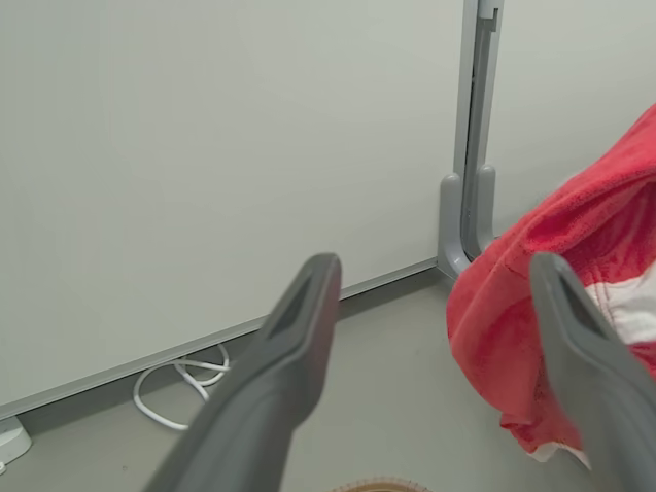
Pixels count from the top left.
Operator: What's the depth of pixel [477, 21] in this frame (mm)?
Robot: 726 mm
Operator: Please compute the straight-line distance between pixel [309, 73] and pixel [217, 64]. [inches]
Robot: 4.4 in
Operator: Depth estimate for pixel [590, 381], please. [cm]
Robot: 6.5 cm
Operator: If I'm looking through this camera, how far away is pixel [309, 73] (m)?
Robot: 0.662 m
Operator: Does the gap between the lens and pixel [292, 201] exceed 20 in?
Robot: yes
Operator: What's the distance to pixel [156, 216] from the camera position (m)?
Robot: 0.672 m
